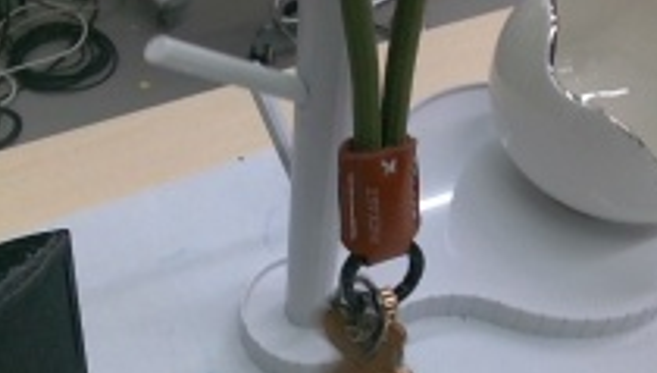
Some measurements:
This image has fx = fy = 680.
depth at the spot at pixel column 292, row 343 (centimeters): 28.0
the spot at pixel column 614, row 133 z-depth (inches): 10.9
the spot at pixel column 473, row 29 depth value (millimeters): 499
